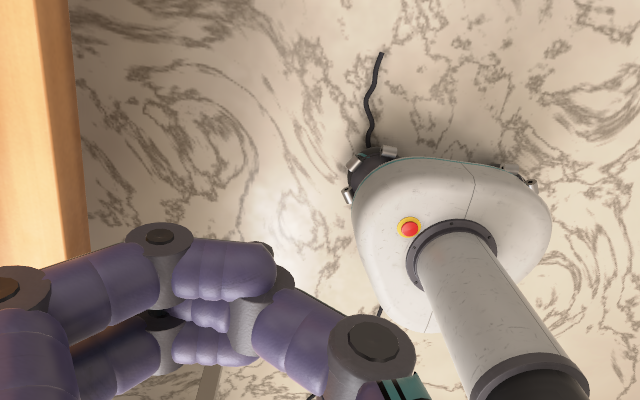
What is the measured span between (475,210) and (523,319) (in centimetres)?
26.9

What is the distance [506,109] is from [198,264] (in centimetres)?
106.5

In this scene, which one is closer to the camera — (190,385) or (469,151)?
(469,151)

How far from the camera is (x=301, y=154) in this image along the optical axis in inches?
40.67

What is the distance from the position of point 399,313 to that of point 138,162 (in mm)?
716

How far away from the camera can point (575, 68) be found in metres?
0.963

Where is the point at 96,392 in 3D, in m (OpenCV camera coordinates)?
(-0.034, 0.029, 0.064)

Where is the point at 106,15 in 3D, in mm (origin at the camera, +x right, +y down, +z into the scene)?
(-450, -389, 885)

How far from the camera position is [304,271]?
1.185m

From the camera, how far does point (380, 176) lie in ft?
2.779

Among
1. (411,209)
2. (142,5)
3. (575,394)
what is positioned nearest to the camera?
(575,394)

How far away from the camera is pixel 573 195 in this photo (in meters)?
1.106

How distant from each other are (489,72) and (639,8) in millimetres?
333

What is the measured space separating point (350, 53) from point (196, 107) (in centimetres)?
37.4

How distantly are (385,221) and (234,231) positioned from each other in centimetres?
46.6

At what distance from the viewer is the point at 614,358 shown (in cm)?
137.4

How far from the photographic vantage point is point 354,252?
1163 millimetres

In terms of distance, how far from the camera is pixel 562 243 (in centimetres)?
117.1

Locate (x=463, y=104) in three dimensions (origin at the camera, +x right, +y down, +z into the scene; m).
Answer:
(0.339, -0.225, 0.991)

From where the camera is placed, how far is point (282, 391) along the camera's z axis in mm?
1393

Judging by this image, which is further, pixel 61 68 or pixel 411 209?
pixel 411 209

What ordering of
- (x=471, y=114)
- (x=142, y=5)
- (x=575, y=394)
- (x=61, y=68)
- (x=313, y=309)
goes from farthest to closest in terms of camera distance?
(x=471, y=114) > (x=142, y=5) > (x=575, y=394) > (x=61, y=68) > (x=313, y=309)
